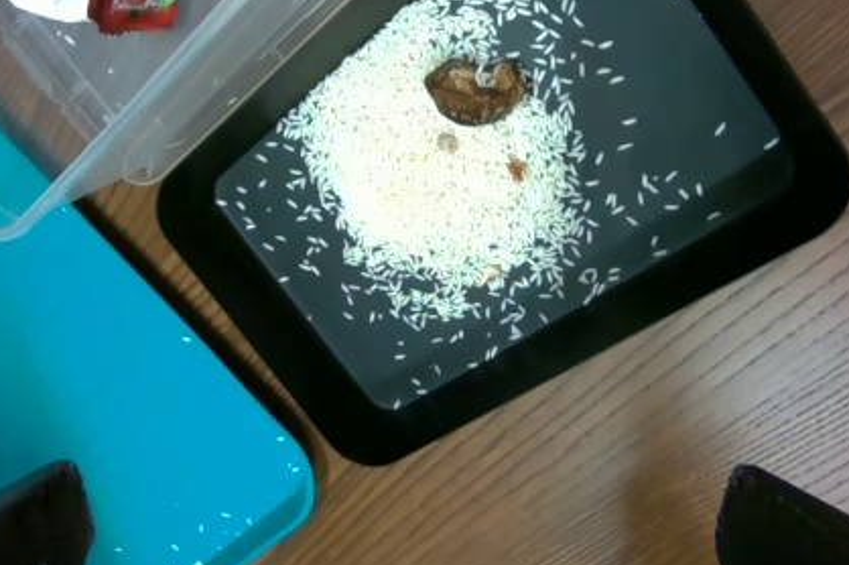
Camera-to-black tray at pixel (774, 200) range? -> 28.9 centimetres
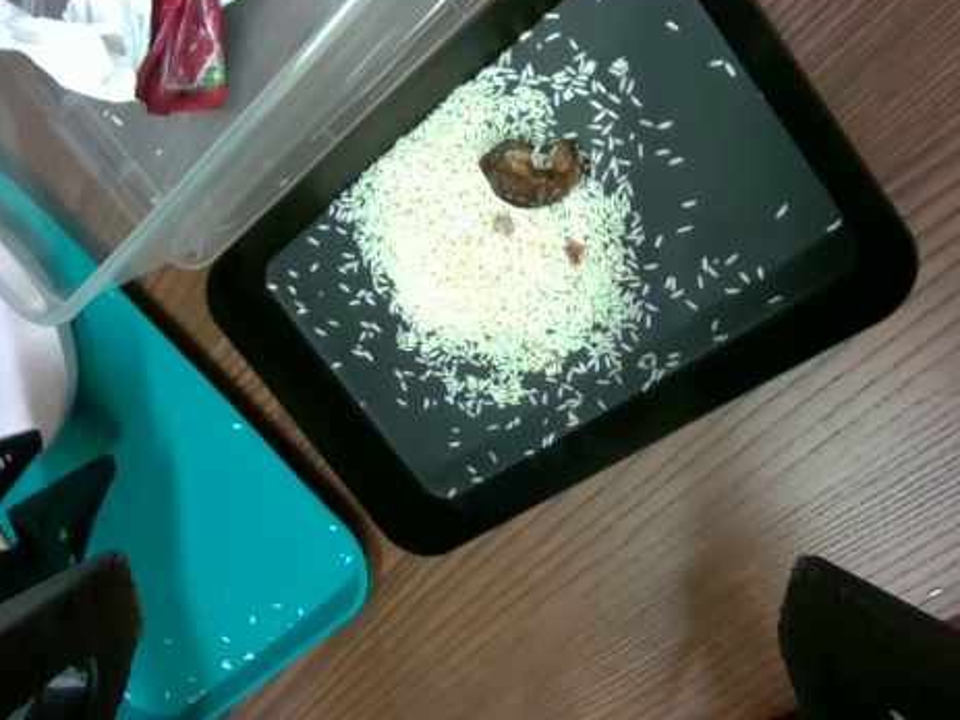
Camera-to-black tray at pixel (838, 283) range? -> 28.8 centimetres
